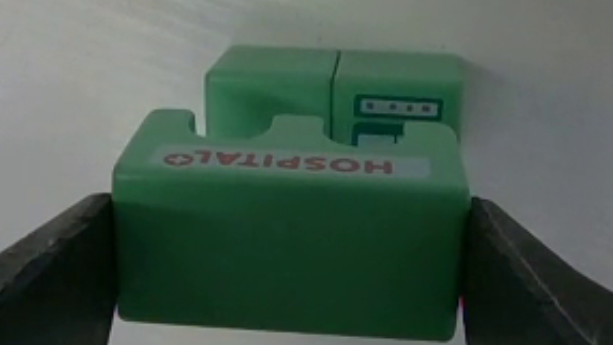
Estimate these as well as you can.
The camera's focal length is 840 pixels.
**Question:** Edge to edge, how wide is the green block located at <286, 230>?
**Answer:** About 4.0 cm

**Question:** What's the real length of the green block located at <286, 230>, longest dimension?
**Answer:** About 5.8 cm

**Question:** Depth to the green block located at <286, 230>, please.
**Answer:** About 14.1 cm

